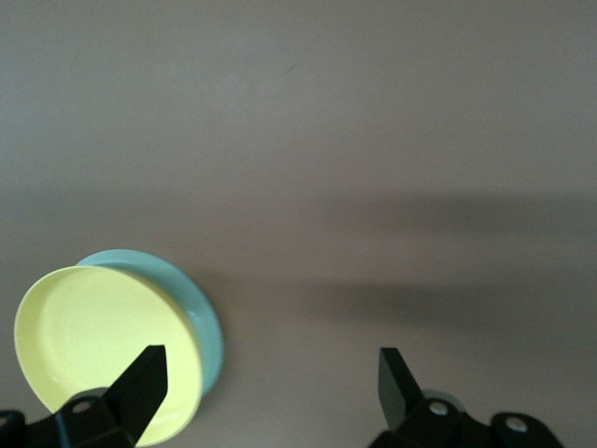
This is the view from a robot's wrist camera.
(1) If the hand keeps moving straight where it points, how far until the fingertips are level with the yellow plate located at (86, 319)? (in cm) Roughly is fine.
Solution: Approximately 17 centimetres.
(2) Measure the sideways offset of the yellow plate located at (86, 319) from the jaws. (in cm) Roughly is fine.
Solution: 19 centimetres to the left to line up with the yellow plate located at (86, 319).
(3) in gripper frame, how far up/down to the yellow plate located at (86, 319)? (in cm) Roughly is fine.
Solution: The TCP, moving up or down in the tool frame to center on the yellow plate located at (86, 319), needs to go 5 centimetres down.
